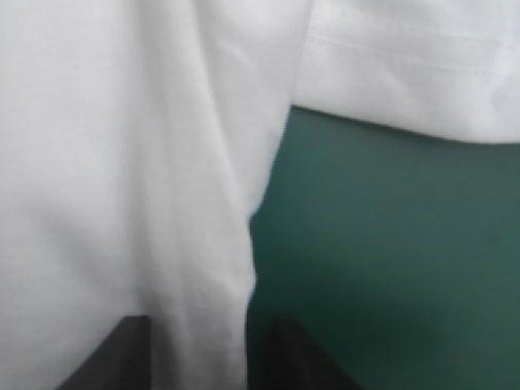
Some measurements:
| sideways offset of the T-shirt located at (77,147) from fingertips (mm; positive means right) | -32 |
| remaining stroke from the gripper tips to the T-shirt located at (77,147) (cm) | 1.6 |
